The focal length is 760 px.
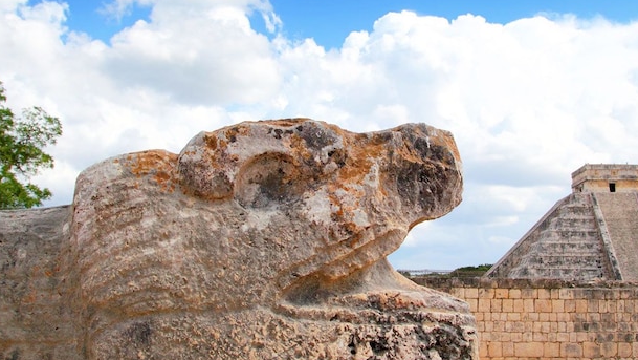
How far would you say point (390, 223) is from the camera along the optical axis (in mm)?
1660

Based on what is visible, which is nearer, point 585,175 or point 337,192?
point 337,192

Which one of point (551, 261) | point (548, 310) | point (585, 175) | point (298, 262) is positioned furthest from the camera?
point (585, 175)

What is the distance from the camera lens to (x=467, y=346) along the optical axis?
165cm

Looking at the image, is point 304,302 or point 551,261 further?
point 551,261

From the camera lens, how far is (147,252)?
62.1 inches

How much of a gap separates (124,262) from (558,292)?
16.1 meters

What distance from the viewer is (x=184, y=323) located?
155 centimetres

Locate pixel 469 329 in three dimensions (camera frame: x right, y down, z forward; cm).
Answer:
(34, 33, 168)

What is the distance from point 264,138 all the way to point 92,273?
1.49 feet

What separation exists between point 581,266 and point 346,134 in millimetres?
22827

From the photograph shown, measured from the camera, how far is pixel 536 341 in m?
16.3

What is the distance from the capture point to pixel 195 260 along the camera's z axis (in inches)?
61.9

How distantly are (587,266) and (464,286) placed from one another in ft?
26.9

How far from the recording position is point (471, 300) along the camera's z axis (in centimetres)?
1643

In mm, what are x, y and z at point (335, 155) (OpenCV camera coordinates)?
(38, -53, 1682)

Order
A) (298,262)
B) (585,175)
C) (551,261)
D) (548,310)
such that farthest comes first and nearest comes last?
(585,175) → (551,261) → (548,310) → (298,262)

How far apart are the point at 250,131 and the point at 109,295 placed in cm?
45

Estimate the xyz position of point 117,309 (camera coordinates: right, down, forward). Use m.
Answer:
(-0.41, 0.27, 1.59)

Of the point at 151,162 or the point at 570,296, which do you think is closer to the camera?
the point at 151,162

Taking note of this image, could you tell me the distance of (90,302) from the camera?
162 centimetres

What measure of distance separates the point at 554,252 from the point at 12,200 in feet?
50.9

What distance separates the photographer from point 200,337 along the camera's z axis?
155 centimetres
